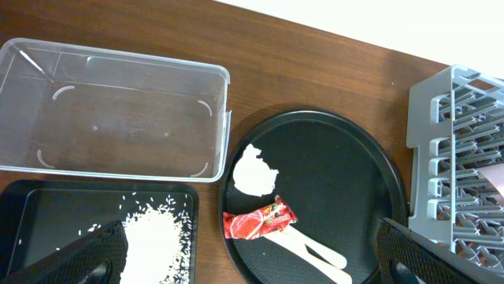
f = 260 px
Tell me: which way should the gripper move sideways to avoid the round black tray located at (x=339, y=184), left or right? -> Left.
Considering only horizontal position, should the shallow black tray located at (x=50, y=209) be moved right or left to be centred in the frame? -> Right.
